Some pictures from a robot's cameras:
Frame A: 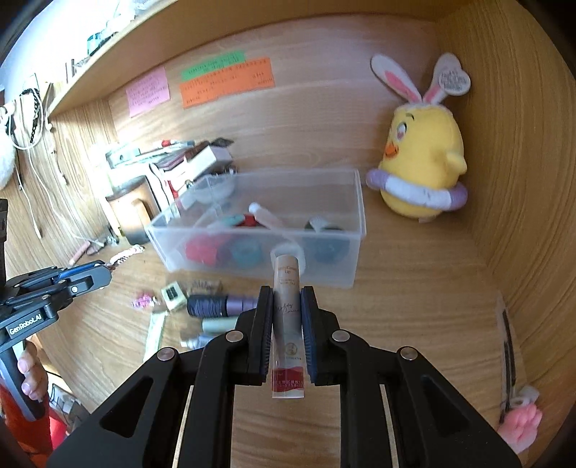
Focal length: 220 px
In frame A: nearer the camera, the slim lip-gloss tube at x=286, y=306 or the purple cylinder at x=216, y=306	slim lip-gloss tube
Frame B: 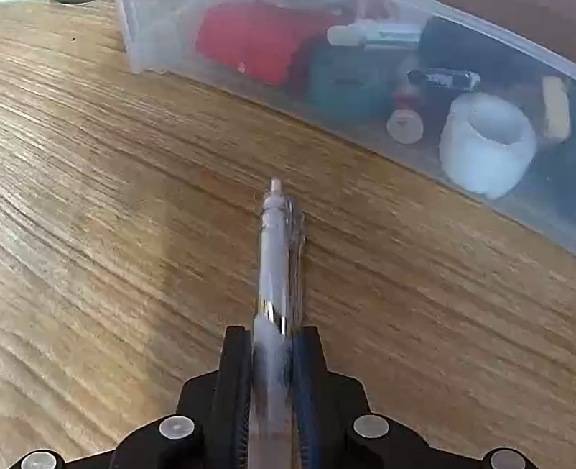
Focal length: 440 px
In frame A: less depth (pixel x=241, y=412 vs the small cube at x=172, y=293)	pixel x=241, y=412
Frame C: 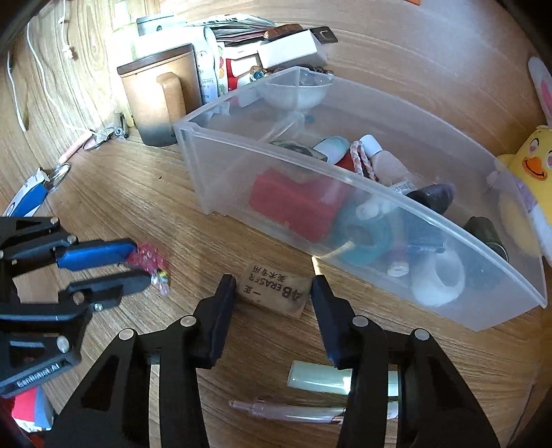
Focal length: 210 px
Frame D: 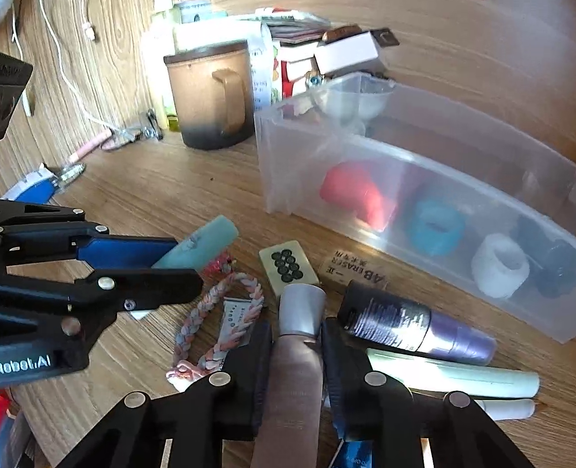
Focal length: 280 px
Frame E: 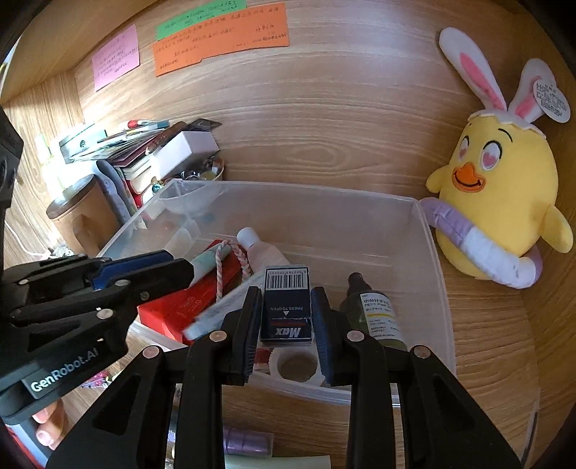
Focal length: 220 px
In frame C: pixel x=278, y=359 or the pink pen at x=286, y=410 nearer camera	pink pen at x=286, y=410
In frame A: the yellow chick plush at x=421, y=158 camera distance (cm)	22
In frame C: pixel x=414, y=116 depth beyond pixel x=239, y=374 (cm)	5
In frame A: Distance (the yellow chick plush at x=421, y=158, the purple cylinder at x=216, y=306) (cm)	29
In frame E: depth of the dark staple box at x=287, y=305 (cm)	11
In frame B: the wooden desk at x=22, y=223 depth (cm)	16
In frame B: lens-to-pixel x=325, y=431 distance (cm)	8
